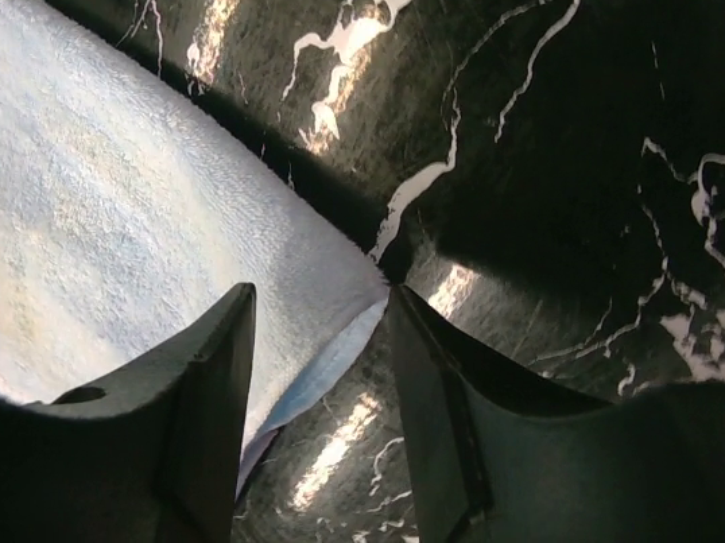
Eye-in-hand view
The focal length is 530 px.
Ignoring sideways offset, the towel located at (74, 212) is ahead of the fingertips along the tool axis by 7.3 centimeters.
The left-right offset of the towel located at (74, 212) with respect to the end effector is 11.0 centimeters to the left.
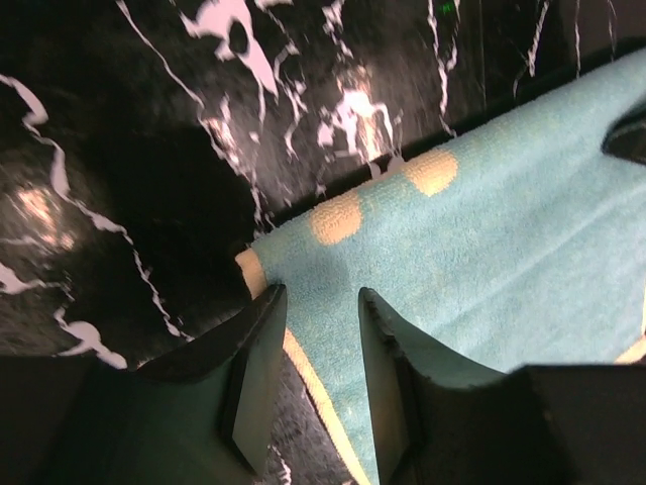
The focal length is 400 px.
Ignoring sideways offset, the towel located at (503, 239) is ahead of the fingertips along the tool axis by 4.2 centimeters.
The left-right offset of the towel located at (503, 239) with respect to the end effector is 8.7 centimeters to the right.
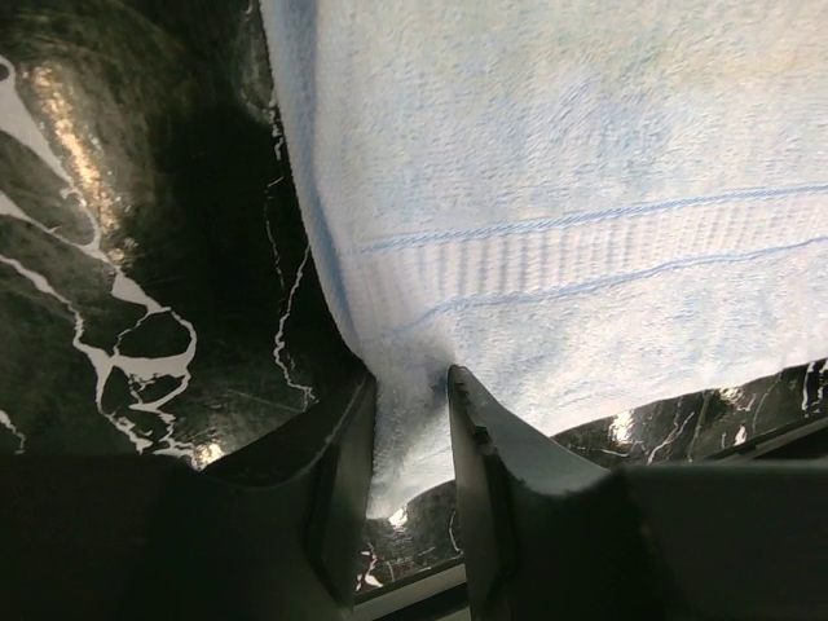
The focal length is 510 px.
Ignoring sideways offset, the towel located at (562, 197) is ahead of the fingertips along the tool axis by 3.4 centimeters.
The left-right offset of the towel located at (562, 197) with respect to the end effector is 4.2 centimeters to the right.
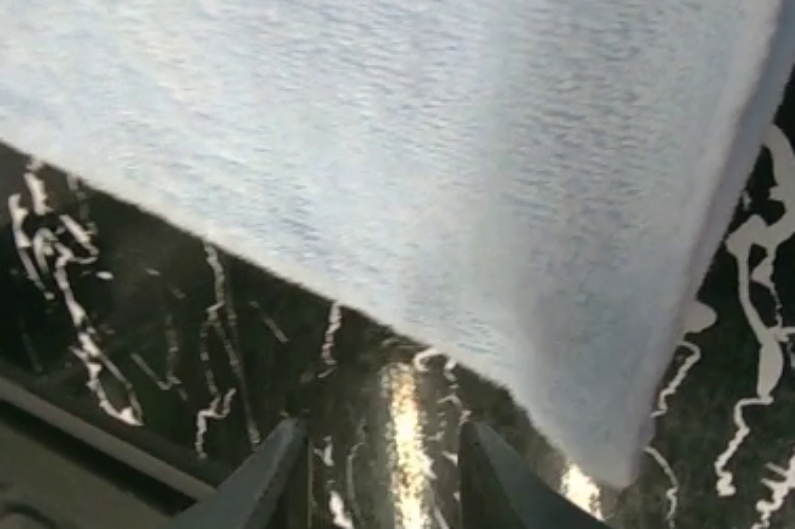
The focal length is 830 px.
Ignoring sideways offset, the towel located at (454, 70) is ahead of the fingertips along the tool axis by 5.7 centimeters.
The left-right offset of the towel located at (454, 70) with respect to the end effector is 1.3 centimeters to the right.
